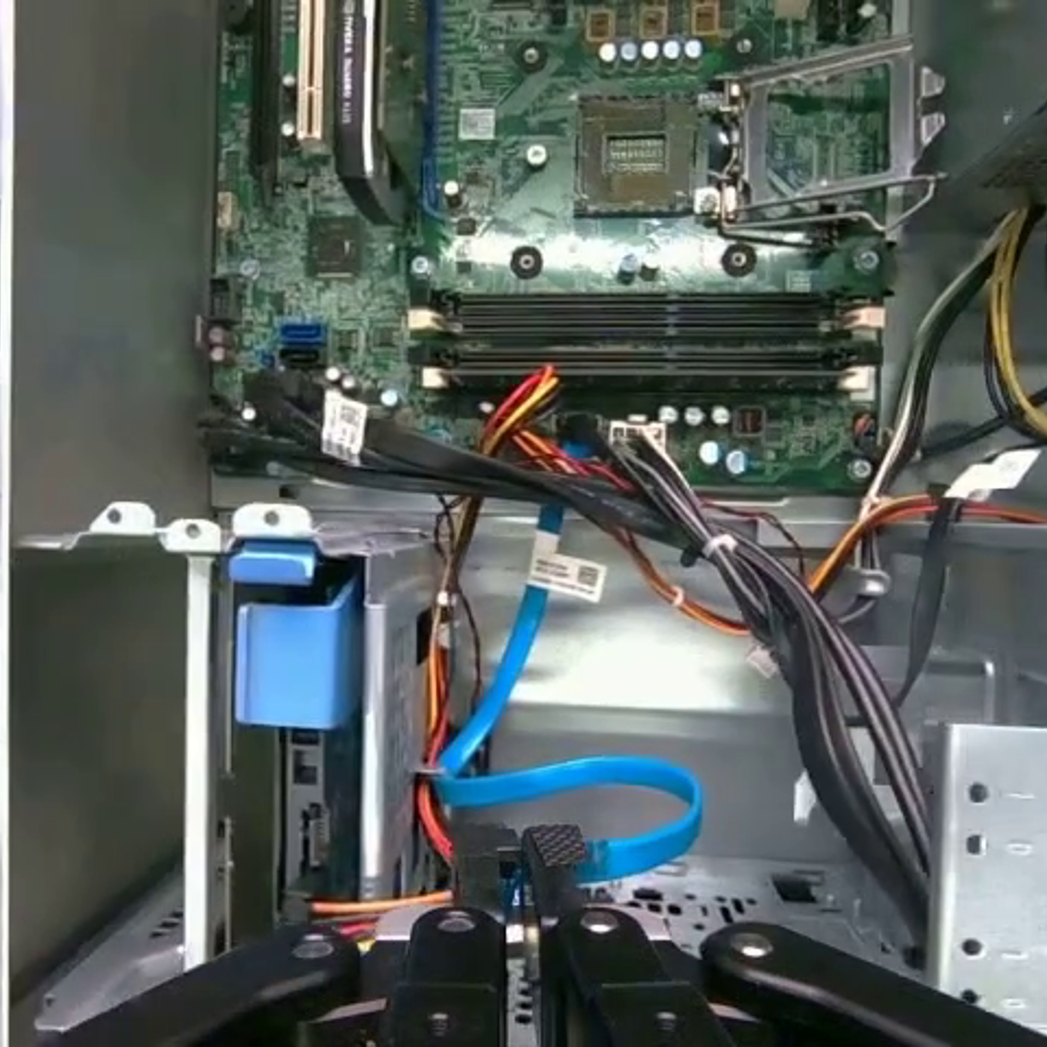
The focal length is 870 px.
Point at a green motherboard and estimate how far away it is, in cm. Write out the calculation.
Pixel: (557, 241)
Edges: (217, 246), (884, 246)
Apparent span = 884 − 217 = 667 px
Actual span ≈ 24.2 cm
Depth = focal length × actual span ÷ apparent span = 870 × 24.2 ÷ 667 = 31.6 cm
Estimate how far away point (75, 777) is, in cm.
22.8
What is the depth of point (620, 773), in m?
0.22
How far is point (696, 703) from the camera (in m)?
0.33
